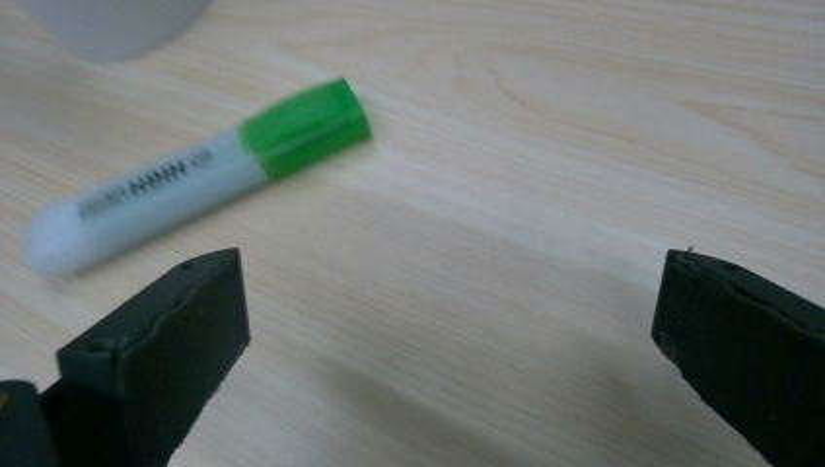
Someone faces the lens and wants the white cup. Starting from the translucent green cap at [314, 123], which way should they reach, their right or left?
Right
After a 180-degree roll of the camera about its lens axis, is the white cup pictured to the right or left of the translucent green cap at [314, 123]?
Right
